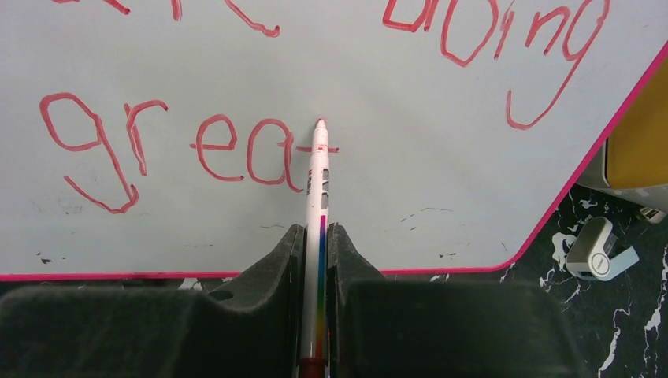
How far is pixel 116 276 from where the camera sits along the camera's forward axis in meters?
0.256

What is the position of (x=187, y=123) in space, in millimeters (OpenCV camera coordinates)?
(-79, -37, 183)

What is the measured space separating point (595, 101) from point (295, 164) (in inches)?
6.92

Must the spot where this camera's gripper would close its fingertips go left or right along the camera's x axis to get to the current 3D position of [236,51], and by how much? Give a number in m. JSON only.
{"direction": "left", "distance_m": 0.039}

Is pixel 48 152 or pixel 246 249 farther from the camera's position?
pixel 246 249

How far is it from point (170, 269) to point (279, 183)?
4.69 inches

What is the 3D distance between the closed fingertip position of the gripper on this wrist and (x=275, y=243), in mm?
107

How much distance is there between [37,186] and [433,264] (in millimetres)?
276

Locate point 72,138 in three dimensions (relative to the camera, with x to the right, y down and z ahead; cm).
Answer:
(-14.2, -2.9, 18.3)

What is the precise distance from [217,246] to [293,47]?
0.150 metres

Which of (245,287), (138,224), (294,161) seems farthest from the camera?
(138,224)

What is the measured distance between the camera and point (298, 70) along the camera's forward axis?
0.553ft

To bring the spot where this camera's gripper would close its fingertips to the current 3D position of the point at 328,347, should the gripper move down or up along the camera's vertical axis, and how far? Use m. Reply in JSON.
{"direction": "down", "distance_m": 0.028}

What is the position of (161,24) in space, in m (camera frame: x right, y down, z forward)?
(-0.078, -0.075, 0.151)

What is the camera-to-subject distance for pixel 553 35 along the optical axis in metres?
0.166

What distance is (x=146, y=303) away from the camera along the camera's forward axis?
0.107 ft

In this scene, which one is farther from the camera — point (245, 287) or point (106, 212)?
point (106, 212)

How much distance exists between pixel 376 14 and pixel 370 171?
0.089m

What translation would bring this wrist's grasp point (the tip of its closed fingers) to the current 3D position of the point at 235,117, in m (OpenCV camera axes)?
(-0.045, -0.058, 0.033)

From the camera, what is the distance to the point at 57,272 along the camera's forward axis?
248 mm

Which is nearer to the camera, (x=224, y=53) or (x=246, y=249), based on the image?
(x=224, y=53)

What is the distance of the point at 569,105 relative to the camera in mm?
192

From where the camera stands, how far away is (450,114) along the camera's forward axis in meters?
0.190

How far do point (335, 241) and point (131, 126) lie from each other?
0.442 feet

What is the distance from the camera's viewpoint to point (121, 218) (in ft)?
0.726

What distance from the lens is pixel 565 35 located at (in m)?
0.166

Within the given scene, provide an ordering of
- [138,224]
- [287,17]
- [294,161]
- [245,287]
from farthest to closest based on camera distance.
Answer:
[138,224] > [294,161] > [287,17] > [245,287]
